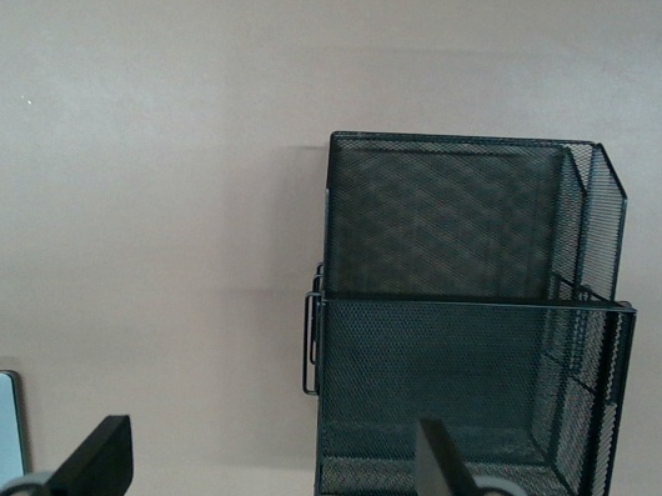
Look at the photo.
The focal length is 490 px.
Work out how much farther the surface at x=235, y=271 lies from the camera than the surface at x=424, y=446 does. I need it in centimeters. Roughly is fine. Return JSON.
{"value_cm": 39}
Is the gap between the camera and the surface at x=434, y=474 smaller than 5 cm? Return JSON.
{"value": false}
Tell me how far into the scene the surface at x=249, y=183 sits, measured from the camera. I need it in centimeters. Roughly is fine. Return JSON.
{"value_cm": 52}
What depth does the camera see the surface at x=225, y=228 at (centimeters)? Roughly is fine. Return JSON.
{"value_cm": 52}
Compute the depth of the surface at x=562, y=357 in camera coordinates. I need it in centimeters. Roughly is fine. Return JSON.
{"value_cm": 49}
